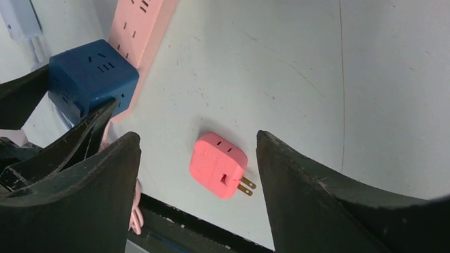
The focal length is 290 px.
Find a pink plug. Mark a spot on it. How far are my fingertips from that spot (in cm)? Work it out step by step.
Where the fingertips would meet: pixel (197, 137), depth ~ 14.9 cm
Pink plug: pixel (219, 160), depth ~ 29.5 cm
Ahead = object depth - fingertip depth = 29.5 - 14.9 = 14.6 cm
Right of the fingertips ~ 2.1 cm
Down from the fingertips ~ 4.0 cm
Distance = sqrt(ahead**2 + right**2 + down**2) = sqrt(14.6**2 + 2.1**2 + 4.0**2) = 15.3 cm
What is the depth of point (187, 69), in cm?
28.8
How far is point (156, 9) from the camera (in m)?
0.240
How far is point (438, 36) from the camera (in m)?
0.163
